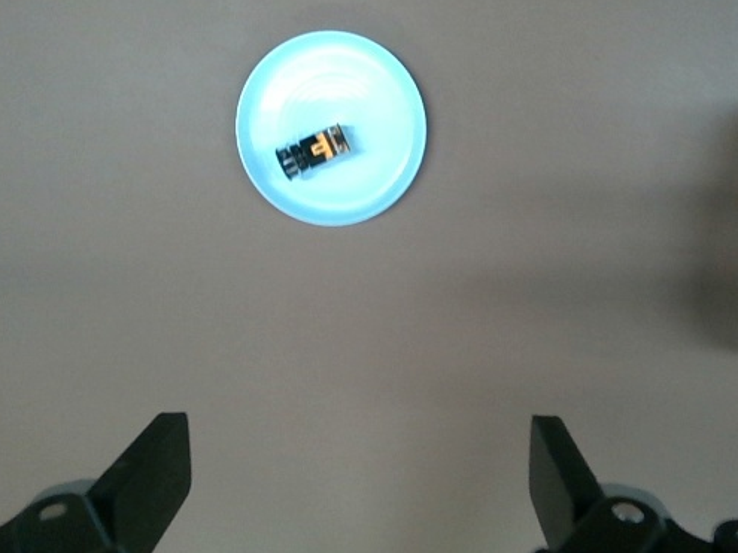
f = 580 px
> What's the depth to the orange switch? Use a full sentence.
From the look of it, the orange switch is 54.2 centimeters from the camera.
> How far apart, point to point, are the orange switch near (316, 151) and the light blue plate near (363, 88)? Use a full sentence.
The light blue plate lies at a distance from the orange switch of about 7.8 centimeters.
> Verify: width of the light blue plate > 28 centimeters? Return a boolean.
false
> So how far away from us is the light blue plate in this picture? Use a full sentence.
The distance between the lens and the light blue plate is 55.9 centimeters.
